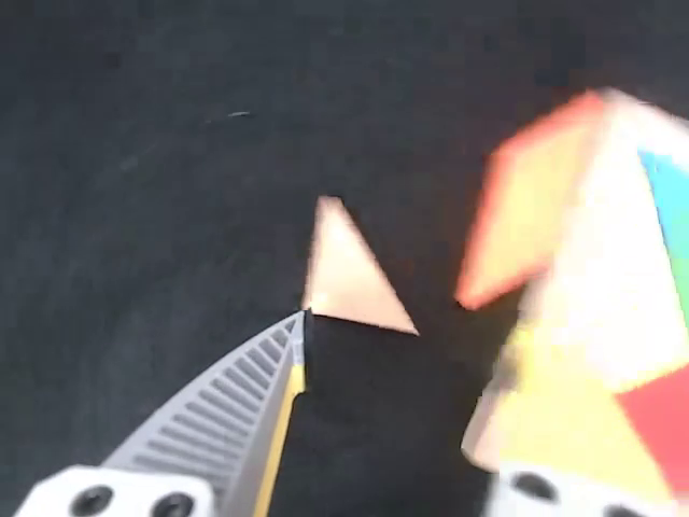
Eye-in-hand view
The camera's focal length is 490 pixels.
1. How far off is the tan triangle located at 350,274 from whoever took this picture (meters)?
0.150 meters.
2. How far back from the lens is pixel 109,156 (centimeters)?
13.4 centimeters.
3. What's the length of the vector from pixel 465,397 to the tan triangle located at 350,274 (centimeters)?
5.8 centimeters.
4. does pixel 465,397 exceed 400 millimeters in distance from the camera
No.
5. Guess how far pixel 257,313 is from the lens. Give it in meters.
0.147 meters.
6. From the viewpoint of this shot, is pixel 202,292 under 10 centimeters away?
No.
